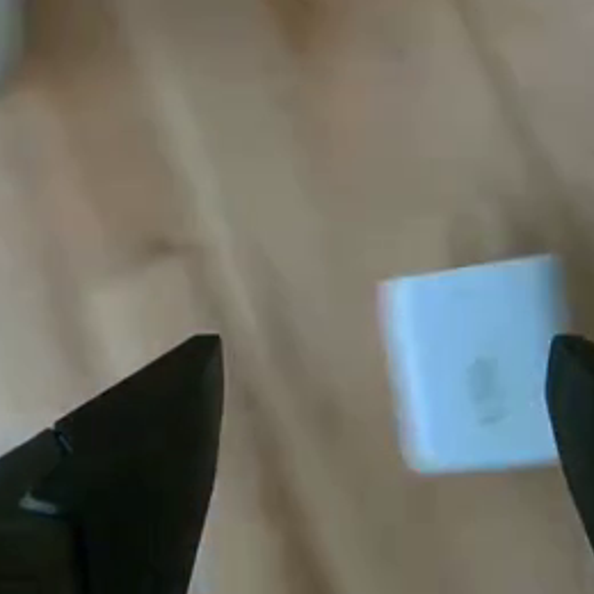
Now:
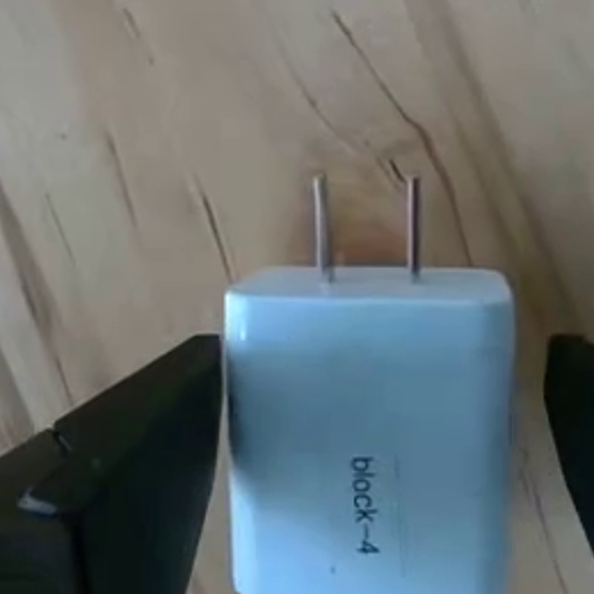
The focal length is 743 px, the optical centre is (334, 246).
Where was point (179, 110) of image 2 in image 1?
[373, 231]
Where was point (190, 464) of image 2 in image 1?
on the gripper
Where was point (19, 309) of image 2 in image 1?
[269, 358]
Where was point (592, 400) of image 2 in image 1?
on the gripper
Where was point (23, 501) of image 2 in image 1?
on the gripper
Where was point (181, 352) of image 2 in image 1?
on the gripper
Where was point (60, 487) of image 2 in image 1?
on the gripper
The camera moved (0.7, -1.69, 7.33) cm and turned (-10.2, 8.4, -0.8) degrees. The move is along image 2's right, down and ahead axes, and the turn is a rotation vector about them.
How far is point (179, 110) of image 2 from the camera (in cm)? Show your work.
In image 1: (373, 231)
Lens distortion: small
With the camera's turn undone = (373, 231) rotated by (10.2, -8.4, 0.8) degrees = (264, 96)
Parallax in x = 264 − 179 = 85 px
Pixels from centre = 264 − 334 = -70 px
Depth = (focal length × move right − pixels from centre × move ahead) / parallax = (743 × 0.7 − (-70) × 7.33) / 85 = (520.1 − (-513.1)) / 85 = 1033.2 / 85 = 12.2 cm
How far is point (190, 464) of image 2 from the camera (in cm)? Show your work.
In image 1: it moves with the camera, so can't triangulate
Depth ≈ 8.7 cm
